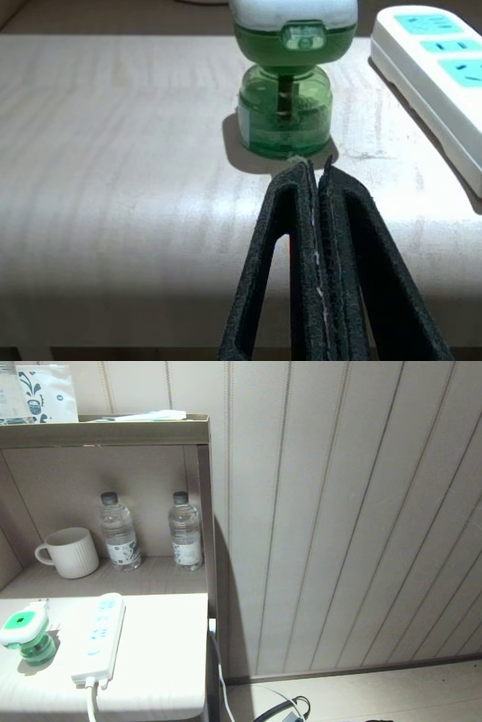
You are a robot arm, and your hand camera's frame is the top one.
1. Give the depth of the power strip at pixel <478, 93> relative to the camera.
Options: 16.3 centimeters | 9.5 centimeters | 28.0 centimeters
28.0 centimeters
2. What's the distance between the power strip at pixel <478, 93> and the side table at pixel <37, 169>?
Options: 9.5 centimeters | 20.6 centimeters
20.6 centimeters
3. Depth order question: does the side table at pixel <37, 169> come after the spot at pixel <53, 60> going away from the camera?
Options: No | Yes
No
